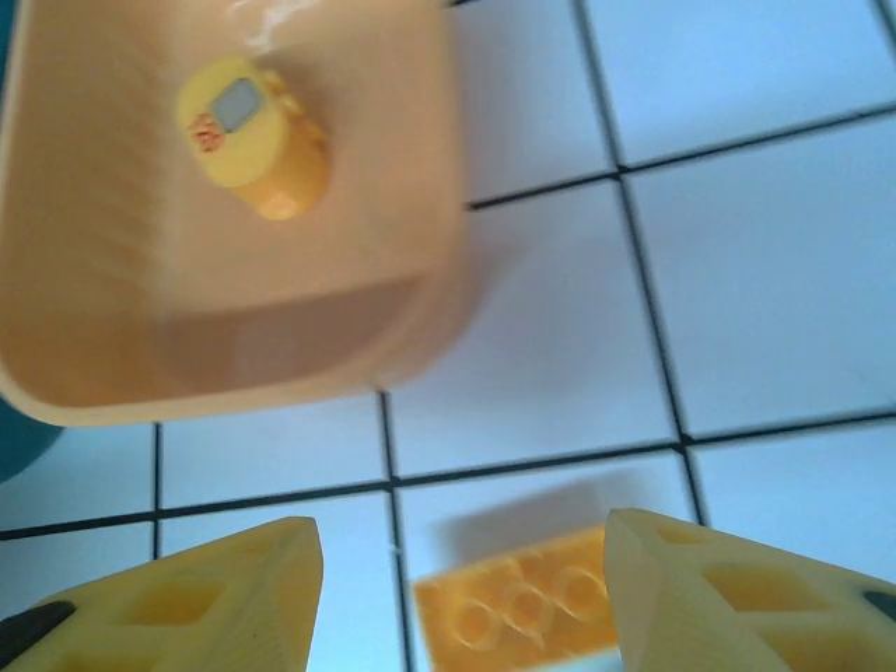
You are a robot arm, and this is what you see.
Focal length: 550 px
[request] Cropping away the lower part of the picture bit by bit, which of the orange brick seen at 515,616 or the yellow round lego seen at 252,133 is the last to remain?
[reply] the yellow round lego
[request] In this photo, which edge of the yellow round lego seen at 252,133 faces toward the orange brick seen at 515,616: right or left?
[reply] right
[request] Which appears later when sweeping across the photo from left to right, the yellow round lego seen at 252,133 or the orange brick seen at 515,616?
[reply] the orange brick
